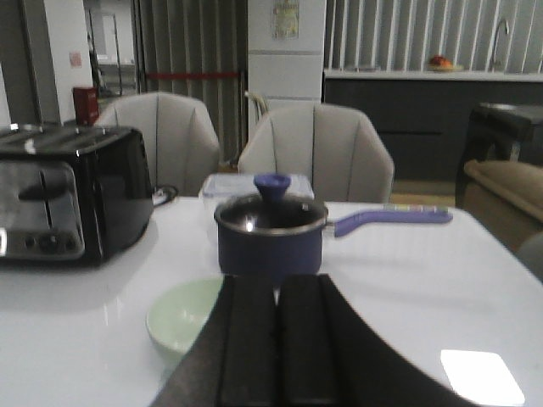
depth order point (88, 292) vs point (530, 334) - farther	Point (88, 292)
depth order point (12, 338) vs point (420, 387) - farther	Point (12, 338)
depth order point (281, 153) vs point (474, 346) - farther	Point (281, 153)
